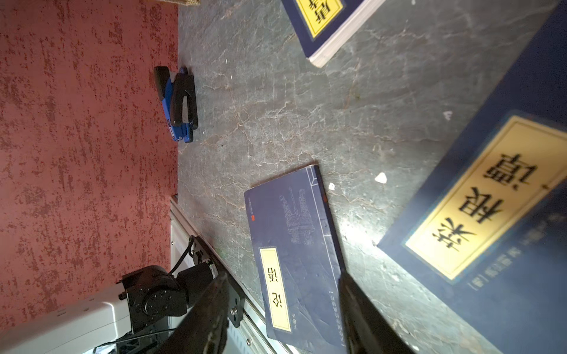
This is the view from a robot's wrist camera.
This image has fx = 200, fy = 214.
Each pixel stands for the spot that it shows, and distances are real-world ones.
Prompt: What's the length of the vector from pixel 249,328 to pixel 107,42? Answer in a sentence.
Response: That's roughly 24.1 inches.

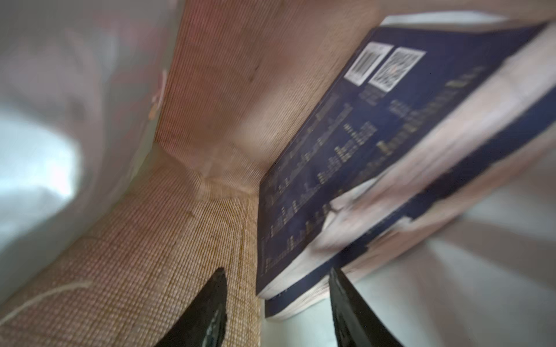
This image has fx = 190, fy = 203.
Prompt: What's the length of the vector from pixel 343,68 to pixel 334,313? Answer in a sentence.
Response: That's roughly 7.4 inches.

